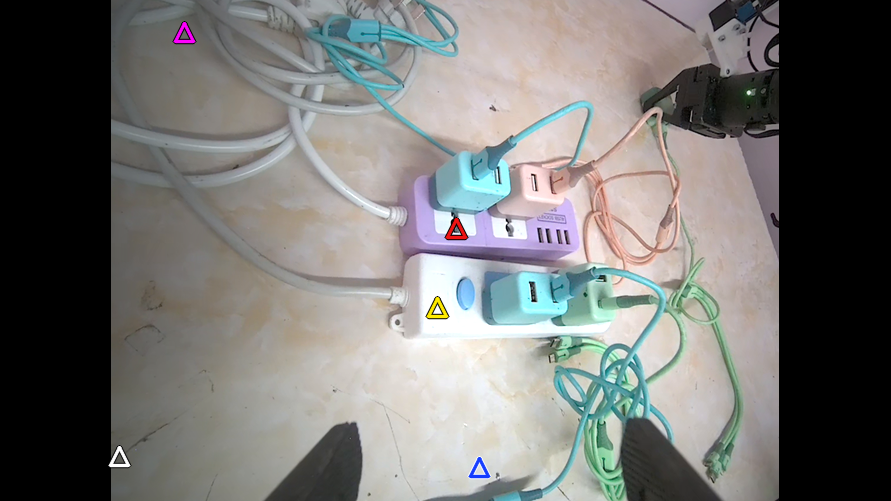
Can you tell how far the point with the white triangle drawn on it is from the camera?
Roughly 20.7 centimeters.
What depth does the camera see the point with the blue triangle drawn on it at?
Roughly 28.4 centimeters.
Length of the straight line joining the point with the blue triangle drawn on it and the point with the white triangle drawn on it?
Roughly 19.8 centimeters.
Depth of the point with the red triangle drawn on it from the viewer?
Roughly 29.0 centimeters.
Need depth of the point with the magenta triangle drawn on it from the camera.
Roughly 26.3 centimeters.
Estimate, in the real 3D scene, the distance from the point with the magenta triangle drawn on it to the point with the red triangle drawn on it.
Roughly 21.2 centimeters.
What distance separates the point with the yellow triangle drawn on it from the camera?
Roughly 26.5 centimeters.
